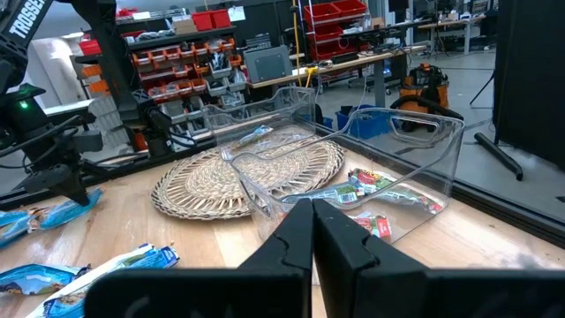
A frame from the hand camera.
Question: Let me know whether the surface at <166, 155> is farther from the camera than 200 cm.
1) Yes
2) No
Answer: 2

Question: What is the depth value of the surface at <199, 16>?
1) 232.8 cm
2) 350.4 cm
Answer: 1

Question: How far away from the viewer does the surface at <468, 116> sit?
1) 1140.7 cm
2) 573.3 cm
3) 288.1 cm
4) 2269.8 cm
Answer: 3

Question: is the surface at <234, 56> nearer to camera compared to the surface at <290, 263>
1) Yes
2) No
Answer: 2

